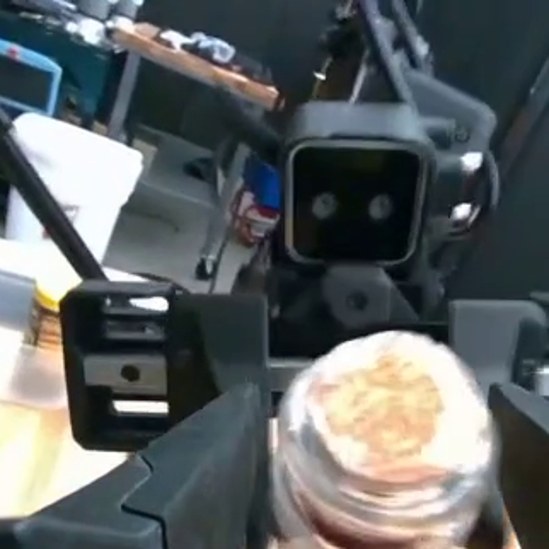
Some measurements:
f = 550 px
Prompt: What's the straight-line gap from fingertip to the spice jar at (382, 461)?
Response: 0.024 m

